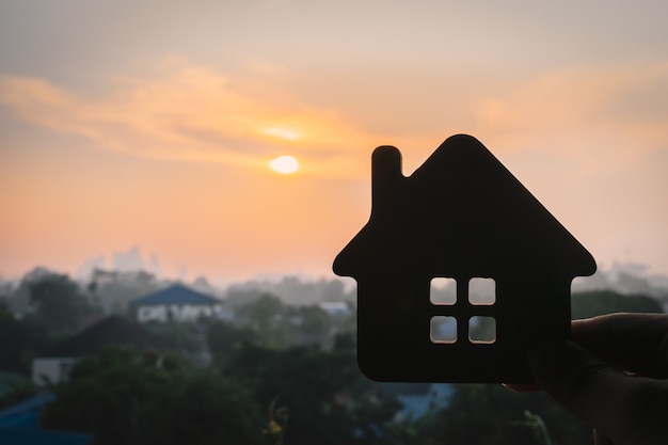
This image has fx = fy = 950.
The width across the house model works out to 9.2 centimetres.
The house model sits 34.2 centimetres from the camera.
